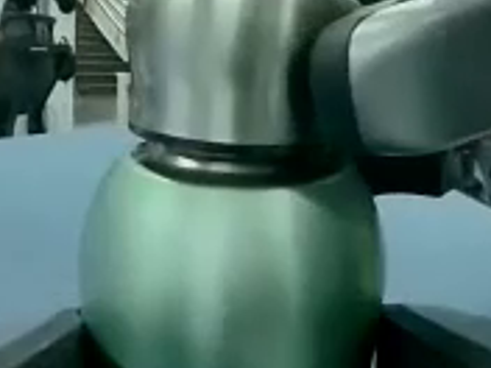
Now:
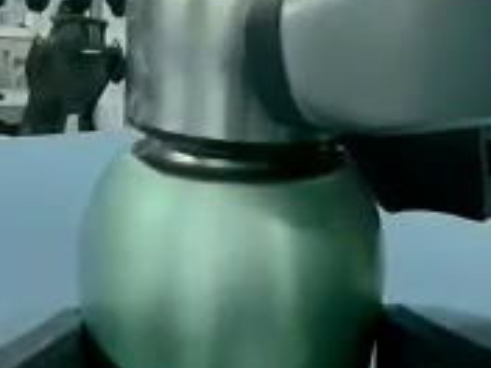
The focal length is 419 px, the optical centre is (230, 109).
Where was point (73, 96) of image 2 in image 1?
[21, 96]
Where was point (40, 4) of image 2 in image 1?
out of view
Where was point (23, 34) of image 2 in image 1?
out of view
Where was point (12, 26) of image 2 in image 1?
out of view
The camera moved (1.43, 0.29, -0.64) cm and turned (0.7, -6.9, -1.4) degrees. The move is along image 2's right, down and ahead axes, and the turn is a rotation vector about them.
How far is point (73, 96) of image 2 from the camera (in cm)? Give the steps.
Same point in image 1: (21, 96)
Lens distortion: too large to triangulate
Depth: about 200.2 cm
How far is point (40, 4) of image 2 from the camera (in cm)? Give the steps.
Same point in image 1: out of view, so can't triangulate
Depth: about 227.0 cm
